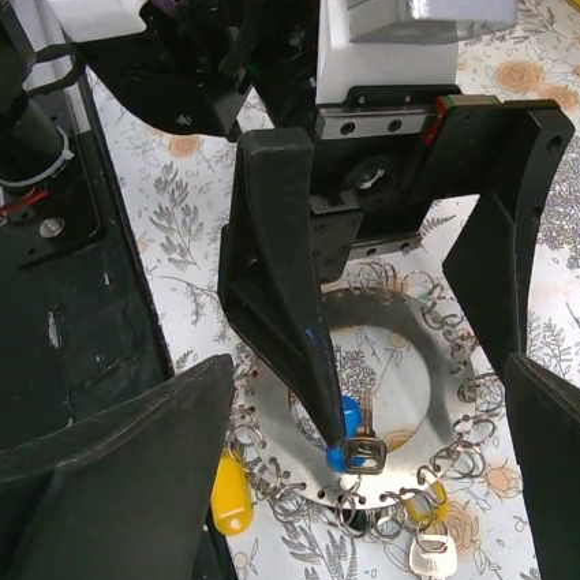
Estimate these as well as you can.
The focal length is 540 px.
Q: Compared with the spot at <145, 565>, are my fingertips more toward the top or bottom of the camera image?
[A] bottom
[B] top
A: [B] top
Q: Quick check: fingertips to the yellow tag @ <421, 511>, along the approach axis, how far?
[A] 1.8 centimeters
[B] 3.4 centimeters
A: [A] 1.8 centimeters
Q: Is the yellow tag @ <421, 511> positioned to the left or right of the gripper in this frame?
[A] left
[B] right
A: [B] right
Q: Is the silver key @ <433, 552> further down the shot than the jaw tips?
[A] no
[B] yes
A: [B] yes
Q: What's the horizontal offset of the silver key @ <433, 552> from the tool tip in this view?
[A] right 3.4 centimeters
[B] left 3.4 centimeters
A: [A] right 3.4 centimeters
